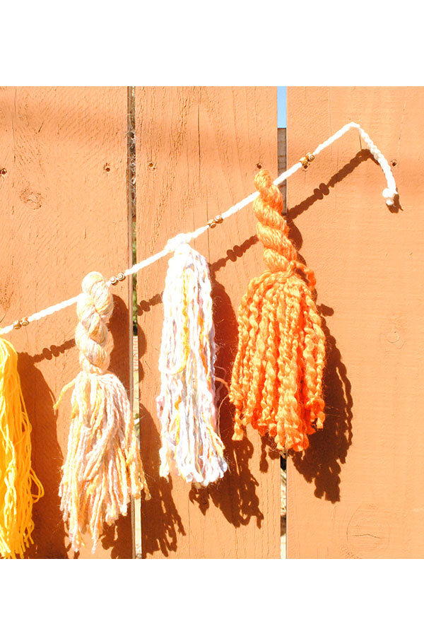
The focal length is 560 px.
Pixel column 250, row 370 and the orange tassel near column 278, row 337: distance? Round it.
4 cm
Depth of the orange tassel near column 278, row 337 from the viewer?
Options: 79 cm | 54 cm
54 cm
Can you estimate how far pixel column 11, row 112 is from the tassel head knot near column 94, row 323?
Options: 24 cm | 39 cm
24 cm
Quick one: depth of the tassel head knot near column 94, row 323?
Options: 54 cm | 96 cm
54 cm
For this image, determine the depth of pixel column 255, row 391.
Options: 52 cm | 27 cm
52 cm
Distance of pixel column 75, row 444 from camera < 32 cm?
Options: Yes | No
No
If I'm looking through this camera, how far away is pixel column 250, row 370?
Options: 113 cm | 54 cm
54 cm
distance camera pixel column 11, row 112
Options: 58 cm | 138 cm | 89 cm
58 cm
